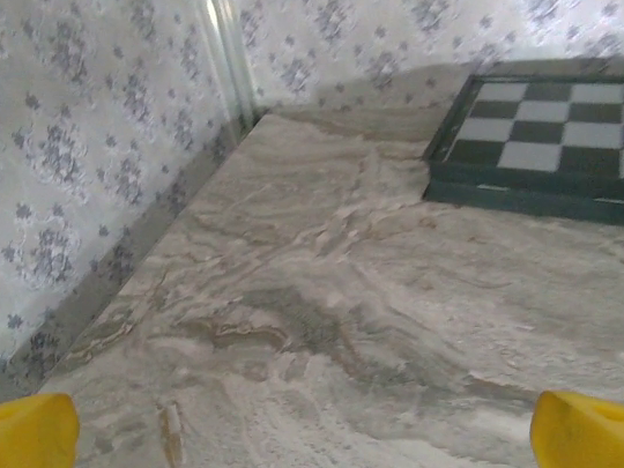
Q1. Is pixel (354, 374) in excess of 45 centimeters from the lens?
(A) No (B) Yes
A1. (A)

